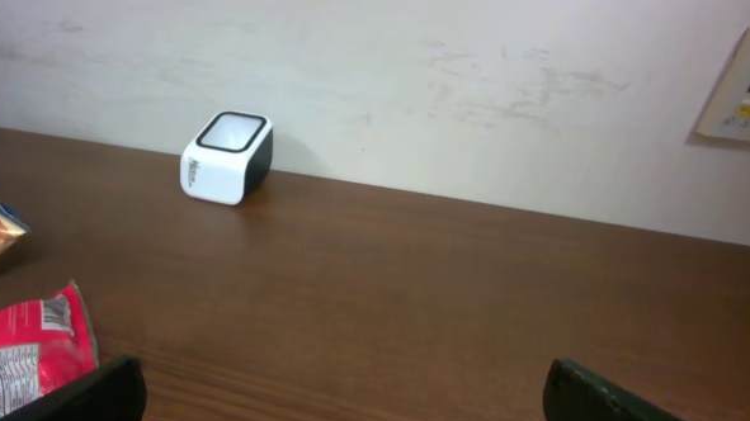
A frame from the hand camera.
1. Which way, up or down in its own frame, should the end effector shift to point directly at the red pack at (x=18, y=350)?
down
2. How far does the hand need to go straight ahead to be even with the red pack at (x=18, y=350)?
about 4.8 in
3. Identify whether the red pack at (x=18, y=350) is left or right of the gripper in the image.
left
